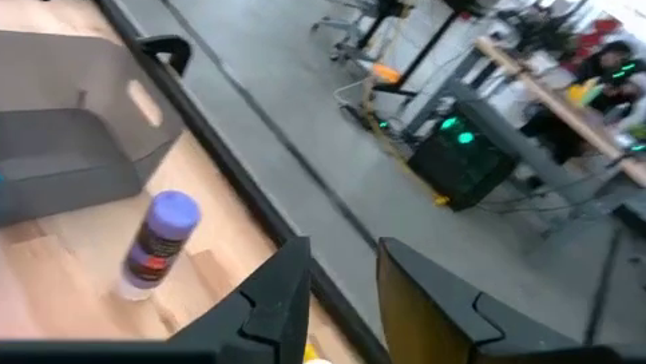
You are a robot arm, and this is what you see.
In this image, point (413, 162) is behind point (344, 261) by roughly 3 feet.
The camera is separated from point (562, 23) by 10 feet.
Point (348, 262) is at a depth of 6 feet.
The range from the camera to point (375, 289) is 6 feet.
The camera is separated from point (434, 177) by 10 feet.
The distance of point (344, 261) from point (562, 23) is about 8 feet.
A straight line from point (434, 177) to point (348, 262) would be 4 feet long.
